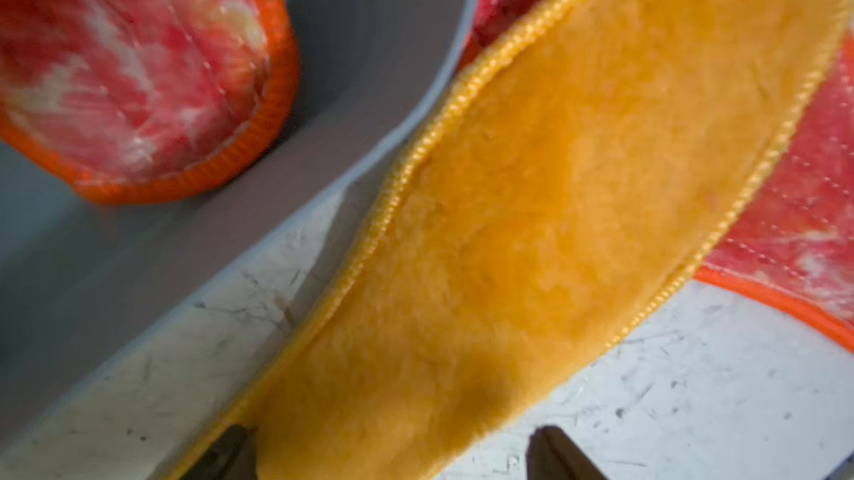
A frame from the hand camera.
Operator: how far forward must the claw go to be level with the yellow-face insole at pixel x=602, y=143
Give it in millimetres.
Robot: 22 mm from the fingertips.
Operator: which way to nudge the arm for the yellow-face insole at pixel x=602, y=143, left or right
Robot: That's right.
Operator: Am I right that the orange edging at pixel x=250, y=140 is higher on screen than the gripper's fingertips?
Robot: Yes.
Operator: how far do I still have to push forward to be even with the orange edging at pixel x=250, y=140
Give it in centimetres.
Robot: Approximately 1.4 cm.
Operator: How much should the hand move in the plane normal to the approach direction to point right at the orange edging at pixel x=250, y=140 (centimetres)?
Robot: In the gripper's frame, pointing the fingers straight at the orange edging at pixel x=250, y=140 calls for a shift of 2.9 cm to the left and 6.7 cm up.
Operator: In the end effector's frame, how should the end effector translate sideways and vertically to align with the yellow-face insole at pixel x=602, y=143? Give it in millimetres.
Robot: Go 45 mm to the right and 64 mm up.
